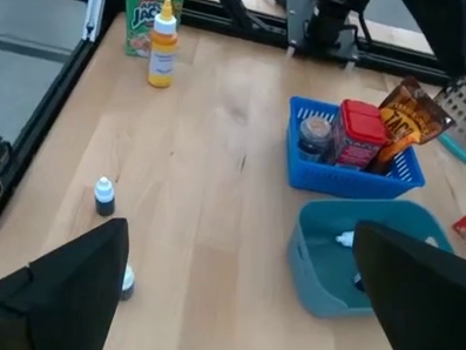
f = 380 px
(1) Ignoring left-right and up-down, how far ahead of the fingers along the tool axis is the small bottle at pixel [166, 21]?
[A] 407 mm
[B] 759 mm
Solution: [A] 407 mm
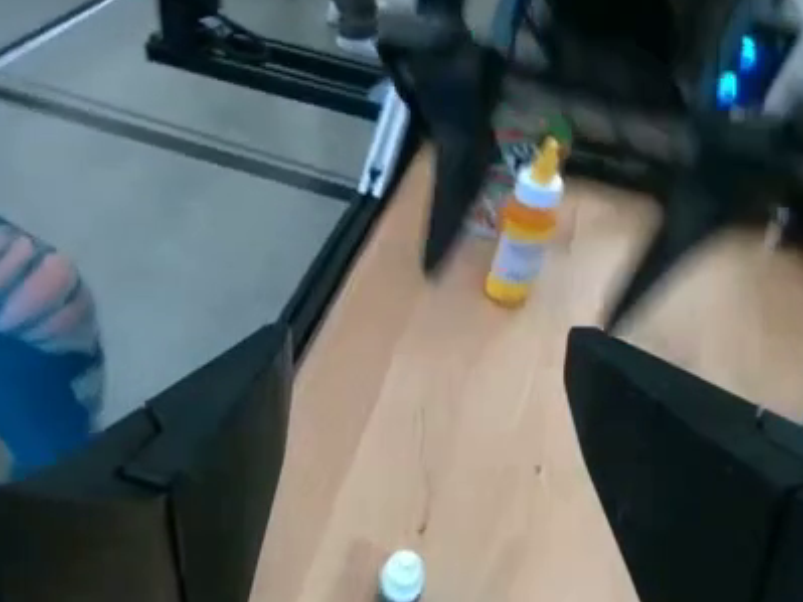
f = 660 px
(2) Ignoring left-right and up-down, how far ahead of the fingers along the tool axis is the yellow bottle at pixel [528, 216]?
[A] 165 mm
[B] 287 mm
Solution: [B] 287 mm
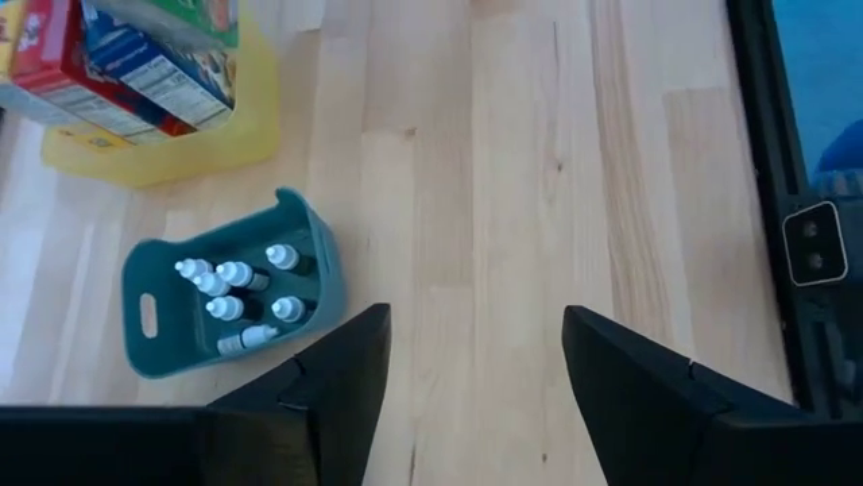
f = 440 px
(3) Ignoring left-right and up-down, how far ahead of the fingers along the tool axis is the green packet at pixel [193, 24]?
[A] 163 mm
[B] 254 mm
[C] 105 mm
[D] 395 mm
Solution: [B] 254 mm
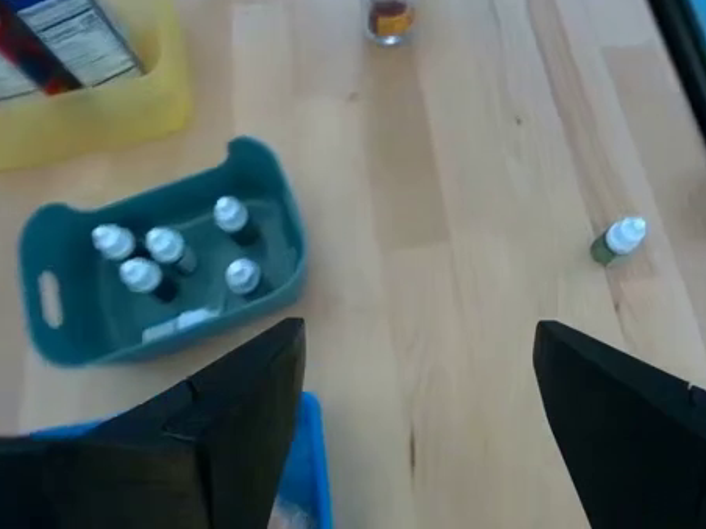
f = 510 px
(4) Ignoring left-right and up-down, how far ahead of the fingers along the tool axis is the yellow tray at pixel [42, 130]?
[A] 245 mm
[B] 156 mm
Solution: [A] 245 mm
